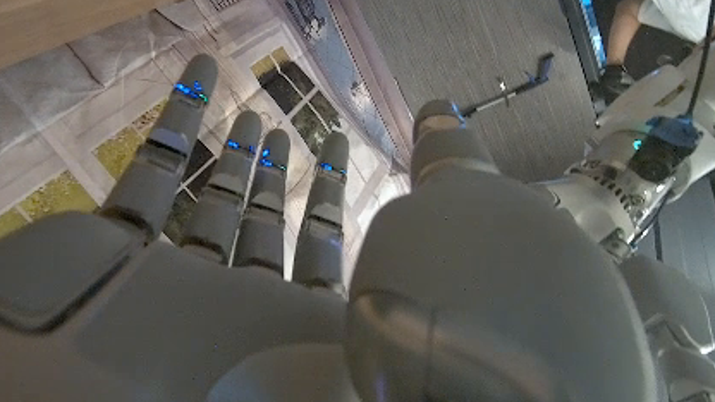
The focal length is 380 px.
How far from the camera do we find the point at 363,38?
108.6 centimetres

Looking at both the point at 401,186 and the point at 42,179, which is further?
the point at 401,186

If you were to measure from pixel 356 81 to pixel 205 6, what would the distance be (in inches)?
18.40

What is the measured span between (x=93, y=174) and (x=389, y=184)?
2.167 feet

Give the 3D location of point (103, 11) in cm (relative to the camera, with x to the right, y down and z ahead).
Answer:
(-37.1, -25.7, 50.3)

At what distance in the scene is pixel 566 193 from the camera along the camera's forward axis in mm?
302

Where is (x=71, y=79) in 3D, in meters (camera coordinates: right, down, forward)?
(-0.434, -0.170, 0.520)

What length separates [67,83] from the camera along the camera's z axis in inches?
20.34

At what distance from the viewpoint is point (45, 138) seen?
0.49 m

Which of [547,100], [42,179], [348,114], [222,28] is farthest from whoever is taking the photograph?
[547,100]

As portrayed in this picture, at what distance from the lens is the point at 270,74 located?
0.80 metres

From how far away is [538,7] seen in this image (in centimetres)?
188.2

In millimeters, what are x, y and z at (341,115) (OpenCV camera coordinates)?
(-45, -197, 945)

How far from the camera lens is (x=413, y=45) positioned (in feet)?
6.54

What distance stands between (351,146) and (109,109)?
523 mm

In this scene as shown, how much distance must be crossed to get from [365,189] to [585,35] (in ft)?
5.21

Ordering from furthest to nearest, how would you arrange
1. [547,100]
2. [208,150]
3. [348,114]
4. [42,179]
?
[547,100]
[348,114]
[208,150]
[42,179]

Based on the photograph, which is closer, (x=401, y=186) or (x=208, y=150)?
(x=208, y=150)

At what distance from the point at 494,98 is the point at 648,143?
6.128ft

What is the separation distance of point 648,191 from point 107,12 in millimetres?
667

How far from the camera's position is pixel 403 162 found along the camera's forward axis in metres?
1.16

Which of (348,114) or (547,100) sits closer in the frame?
(348,114)

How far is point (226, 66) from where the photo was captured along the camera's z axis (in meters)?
0.71
